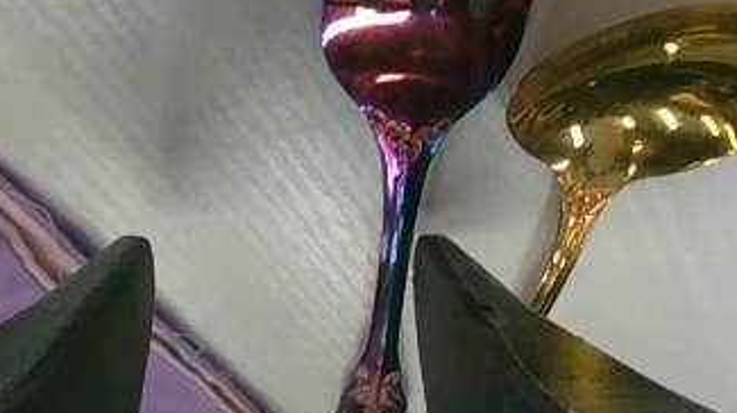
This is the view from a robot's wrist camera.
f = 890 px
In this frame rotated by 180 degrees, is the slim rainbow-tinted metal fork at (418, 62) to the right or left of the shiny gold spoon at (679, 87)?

right

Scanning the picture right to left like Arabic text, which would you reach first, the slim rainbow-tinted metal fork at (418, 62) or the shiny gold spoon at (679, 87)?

the shiny gold spoon

